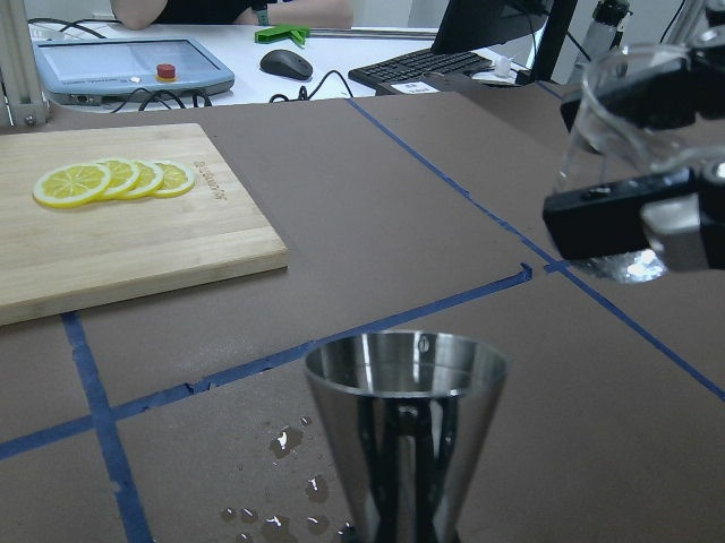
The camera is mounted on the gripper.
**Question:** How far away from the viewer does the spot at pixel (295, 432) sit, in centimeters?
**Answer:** 30.9 cm from the camera.

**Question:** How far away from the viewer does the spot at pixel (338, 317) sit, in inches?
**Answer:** It's 15.4 in away.

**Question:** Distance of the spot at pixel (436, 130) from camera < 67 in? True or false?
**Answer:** True

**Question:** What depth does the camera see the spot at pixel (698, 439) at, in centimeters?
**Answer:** Estimated at 35.6 cm.

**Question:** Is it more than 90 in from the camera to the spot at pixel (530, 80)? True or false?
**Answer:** False

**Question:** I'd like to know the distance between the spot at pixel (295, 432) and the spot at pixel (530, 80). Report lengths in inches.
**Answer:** Close to 37.5 in.

